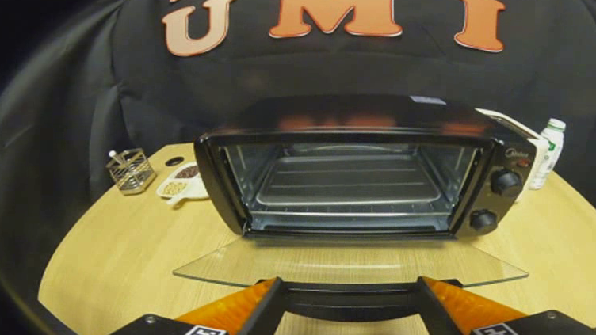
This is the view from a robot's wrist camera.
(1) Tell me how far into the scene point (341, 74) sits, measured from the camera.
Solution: 728 millimetres.
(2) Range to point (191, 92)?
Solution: 866 millimetres.
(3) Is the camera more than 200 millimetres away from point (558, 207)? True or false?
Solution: True.
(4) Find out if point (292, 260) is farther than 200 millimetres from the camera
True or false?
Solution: True.
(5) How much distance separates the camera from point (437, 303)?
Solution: 93 millimetres.
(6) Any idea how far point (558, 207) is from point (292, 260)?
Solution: 586 millimetres.
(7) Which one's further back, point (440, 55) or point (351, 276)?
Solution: Point (440, 55).
